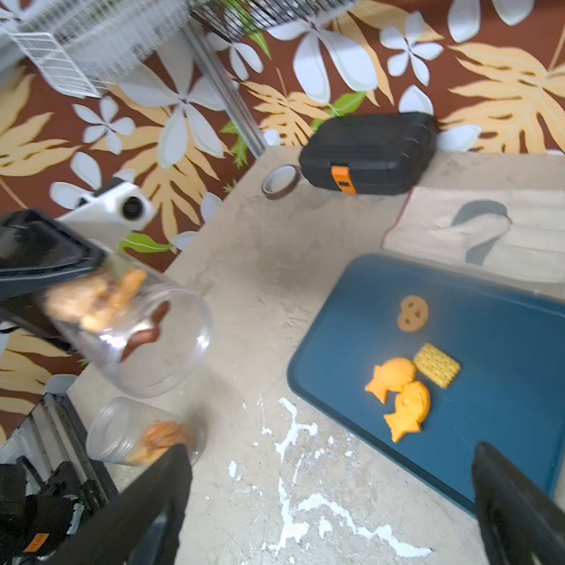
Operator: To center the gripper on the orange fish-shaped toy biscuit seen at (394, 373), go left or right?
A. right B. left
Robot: A.
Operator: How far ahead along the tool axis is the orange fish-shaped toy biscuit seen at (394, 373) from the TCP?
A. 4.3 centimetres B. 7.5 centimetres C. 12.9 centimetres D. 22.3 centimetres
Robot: D.
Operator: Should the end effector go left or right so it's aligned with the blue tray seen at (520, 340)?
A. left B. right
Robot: B.
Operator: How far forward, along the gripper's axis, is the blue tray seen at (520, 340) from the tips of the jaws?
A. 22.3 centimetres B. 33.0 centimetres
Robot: A.
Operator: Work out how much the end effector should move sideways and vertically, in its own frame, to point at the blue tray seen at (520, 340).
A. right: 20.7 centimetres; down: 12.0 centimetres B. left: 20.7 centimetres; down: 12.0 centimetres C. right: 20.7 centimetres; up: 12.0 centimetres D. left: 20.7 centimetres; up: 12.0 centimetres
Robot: A.
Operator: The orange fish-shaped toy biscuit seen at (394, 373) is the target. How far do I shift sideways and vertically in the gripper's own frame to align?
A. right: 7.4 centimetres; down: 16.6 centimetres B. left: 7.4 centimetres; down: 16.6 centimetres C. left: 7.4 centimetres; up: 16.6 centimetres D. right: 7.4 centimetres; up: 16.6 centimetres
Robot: A.
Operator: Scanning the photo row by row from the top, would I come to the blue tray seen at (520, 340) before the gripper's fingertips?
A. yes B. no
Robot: A.
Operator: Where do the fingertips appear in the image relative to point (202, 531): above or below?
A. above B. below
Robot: A.
